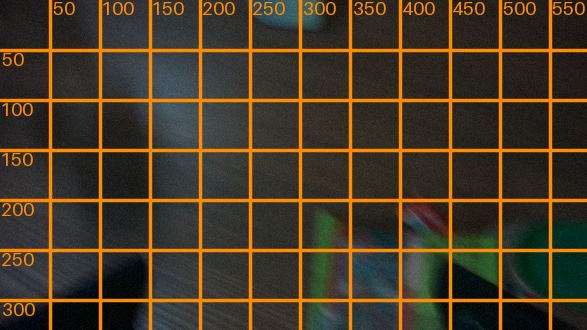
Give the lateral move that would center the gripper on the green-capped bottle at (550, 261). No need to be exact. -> right: 208 mm
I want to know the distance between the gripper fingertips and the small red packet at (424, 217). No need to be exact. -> ~267 mm
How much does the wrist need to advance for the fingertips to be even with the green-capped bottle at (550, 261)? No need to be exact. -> ~112 mm
